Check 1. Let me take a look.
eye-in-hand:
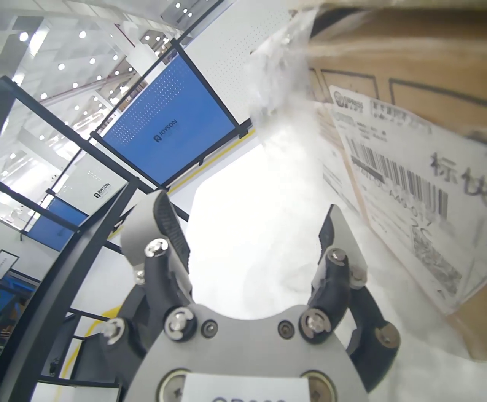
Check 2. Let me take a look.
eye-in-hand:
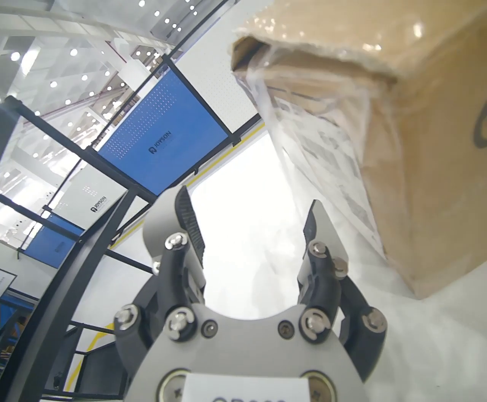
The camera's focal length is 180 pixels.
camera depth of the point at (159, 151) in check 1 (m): 2.4
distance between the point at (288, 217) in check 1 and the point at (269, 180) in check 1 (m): 0.1
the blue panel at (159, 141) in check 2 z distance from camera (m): 2.3
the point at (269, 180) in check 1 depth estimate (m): 0.3
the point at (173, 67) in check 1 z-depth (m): 1.8
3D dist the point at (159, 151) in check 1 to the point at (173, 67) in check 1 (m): 1.0
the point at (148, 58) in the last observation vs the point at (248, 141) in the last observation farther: point at (148, 58) in the last observation
